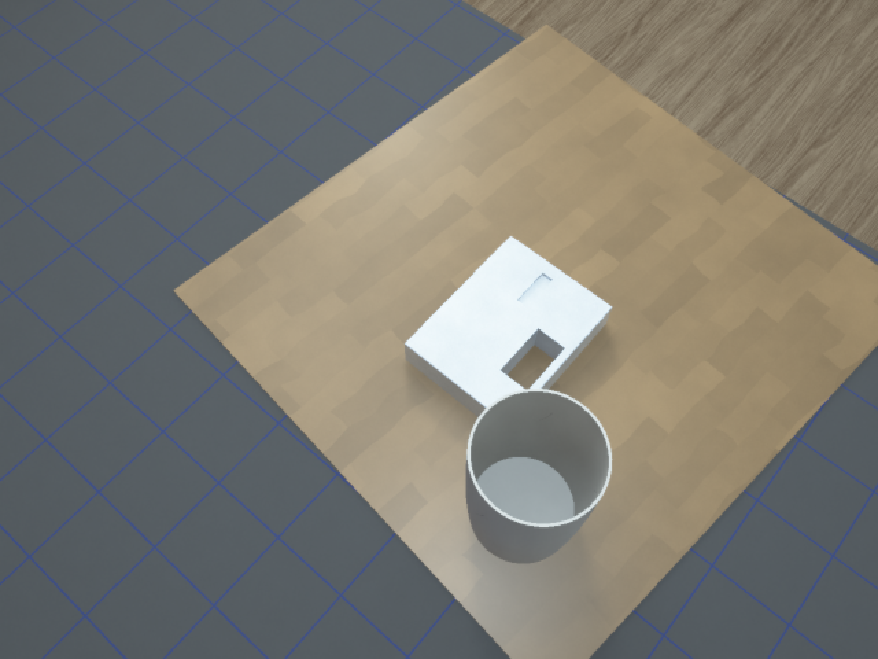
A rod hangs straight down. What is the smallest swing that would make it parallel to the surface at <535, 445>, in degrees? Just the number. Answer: 4
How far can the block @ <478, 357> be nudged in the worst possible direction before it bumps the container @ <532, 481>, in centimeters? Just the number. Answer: 1.2
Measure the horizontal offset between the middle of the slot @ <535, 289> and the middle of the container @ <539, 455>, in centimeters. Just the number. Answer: 13.8
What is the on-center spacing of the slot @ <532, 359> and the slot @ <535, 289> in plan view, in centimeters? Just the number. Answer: 4.9
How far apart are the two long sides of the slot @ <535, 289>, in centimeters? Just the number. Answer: 0.8
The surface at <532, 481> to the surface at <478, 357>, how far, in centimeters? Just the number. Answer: 8.1
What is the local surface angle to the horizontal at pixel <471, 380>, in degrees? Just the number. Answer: 0
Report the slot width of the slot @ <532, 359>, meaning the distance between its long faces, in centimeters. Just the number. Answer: 2.1
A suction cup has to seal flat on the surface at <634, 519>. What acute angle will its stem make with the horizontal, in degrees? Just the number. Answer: 90
